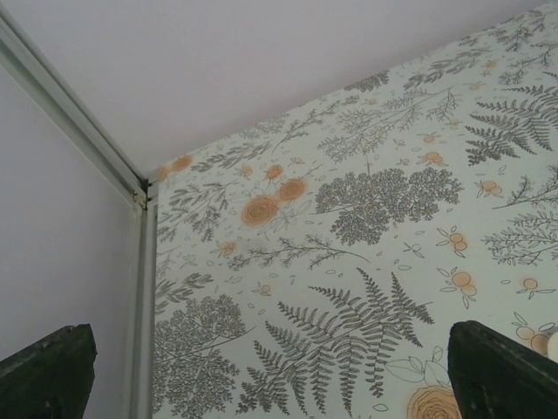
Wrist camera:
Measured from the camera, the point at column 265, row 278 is 34.0 cm away.
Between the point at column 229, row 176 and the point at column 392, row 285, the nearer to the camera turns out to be the point at column 392, row 285.
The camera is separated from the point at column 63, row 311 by 32.8 cm.
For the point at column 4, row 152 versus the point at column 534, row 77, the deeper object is the point at column 534, row 77.
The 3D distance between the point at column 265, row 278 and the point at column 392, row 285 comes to 10.9 cm.
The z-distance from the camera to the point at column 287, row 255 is 34.9 cm.
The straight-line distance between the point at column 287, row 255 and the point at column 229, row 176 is 14.3 cm.
